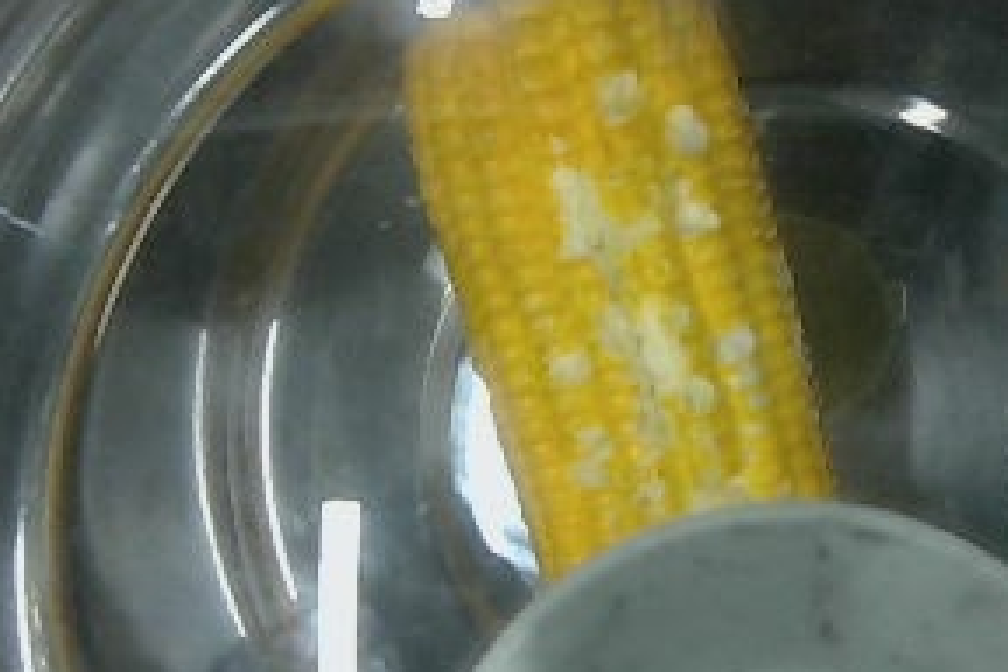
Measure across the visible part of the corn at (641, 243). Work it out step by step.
Actual size ≈ 4.9 cm
Edge pixels: (457, 300), (768, 205)
Apparent size = √((768 - 457)² + (300 - 205)²) = 325 px
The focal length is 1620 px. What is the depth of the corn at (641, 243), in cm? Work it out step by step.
Depth = focal length · actual size / apparent size = 1620 · 4.9 / 325 = 24.4 cm
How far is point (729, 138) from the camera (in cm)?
24.0
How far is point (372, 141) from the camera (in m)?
0.25
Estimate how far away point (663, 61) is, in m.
0.23
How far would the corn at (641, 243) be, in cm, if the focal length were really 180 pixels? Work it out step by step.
Depth = focal length · actual size / apparent size = 180 · 4.9 / 325 = 2.7 cm
